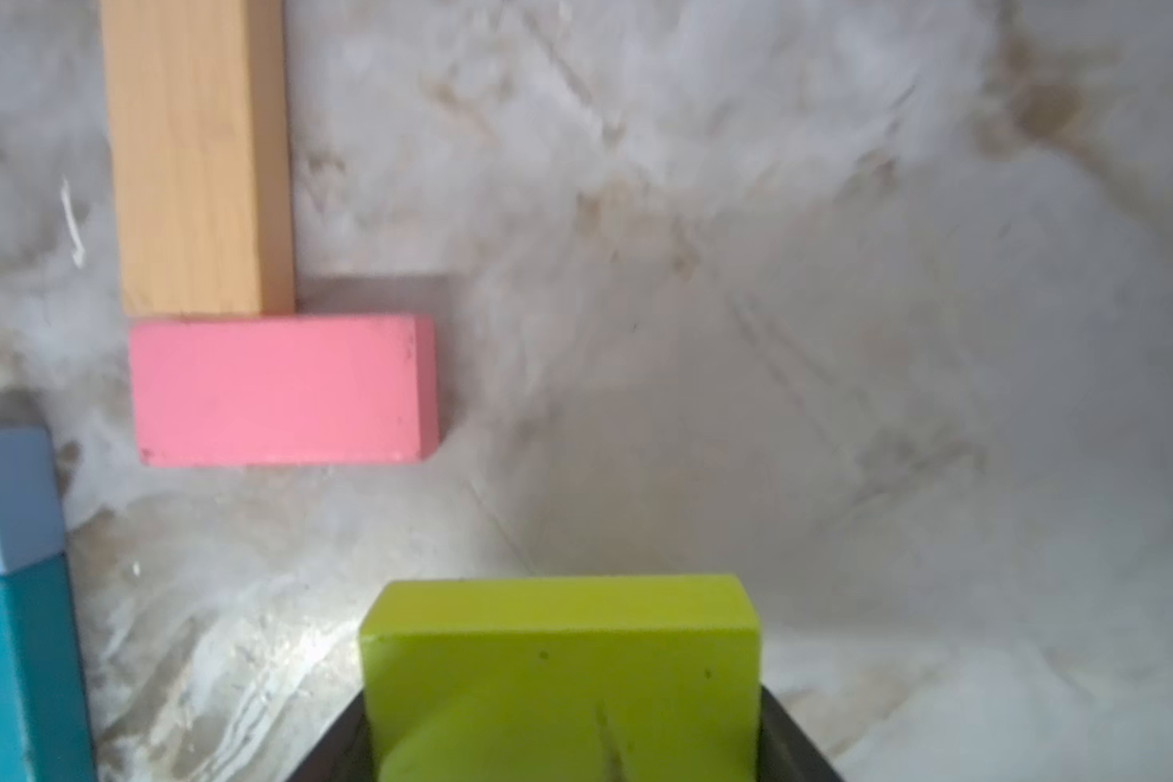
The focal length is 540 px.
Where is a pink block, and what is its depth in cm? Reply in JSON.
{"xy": [283, 386], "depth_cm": 11.1}
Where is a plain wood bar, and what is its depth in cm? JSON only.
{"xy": [193, 122], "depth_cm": 10.7}
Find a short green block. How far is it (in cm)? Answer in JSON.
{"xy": [556, 644], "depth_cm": 8.0}
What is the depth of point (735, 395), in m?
0.122
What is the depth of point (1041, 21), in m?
0.112
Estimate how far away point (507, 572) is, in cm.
12.8
